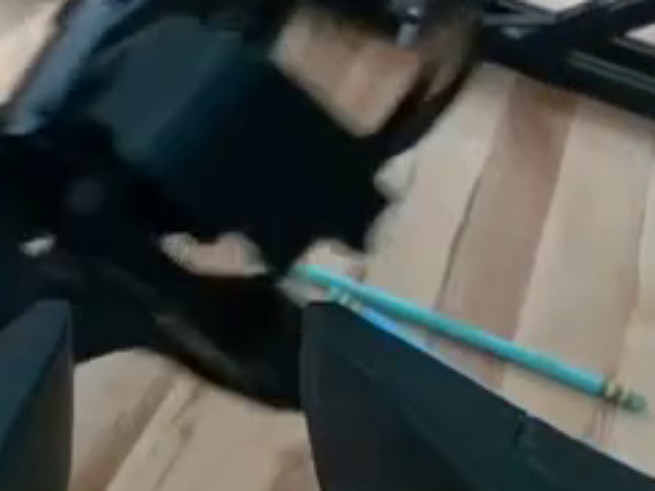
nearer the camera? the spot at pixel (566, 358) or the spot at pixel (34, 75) The spot at pixel (34, 75).
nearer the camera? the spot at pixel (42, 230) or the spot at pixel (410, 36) The spot at pixel (42, 230).
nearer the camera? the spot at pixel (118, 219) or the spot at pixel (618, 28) The spot at pixel (118, 219).
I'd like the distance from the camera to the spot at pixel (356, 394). 3.5 inches.
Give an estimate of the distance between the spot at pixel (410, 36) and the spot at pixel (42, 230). 20.3 inches.
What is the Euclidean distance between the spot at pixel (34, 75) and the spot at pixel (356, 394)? 6.2 inches.
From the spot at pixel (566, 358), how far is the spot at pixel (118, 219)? 12.8 inches.
